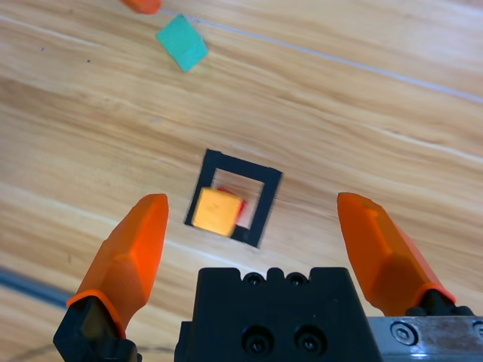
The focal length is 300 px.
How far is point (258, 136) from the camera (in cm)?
37.7
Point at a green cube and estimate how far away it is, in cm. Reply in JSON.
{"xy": [182, 42], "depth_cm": 33.9}
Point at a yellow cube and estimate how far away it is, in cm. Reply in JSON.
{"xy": [217, 212], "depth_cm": 30.2}
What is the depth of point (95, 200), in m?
0.396
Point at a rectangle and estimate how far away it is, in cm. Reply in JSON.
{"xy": [232, 197], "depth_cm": 30.2}
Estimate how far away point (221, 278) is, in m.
0.081
